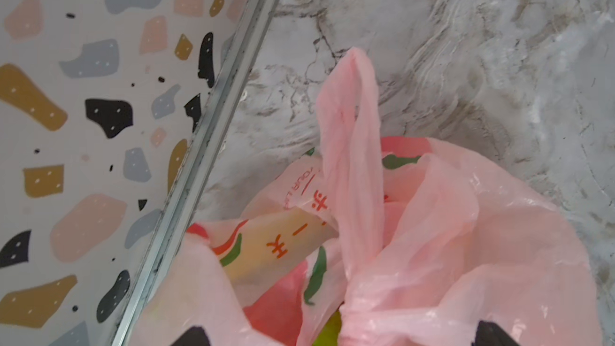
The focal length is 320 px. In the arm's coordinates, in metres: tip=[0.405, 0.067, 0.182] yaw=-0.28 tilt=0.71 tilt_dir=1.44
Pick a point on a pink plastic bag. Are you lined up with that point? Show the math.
Pink plastic bag: at (411, 266)
Spot straight below the gripper: (359, 307)
Offset right in the image ≈ 0.024 m
Offset up in the image ≈ 0.016 m
Image right, in the arm's axes = (cos(yaw), sin(yaw)) = (cos(-0.28), sin(-0.28)) = (0.961, -0.276)
Image up, in the arm's axes = (-sin(yaw), cos(yaw)) = (0.276, 0.961)
Move = offset right * image right + offset up * image up = 0.024 * (0.961, -0.276) + 0.016 * (0.276, 0.961) = (0.027, 0.009) m
Target = tip + move = (0.405, 0.067) + (0.027, 0.009) = (0.432, 0.076) m
Length of the move = sqrt(0.027^2 + 0.009^2) = 0.028 m
Lined up (within 0.02 m)? 0.028 >= 0.02, so no
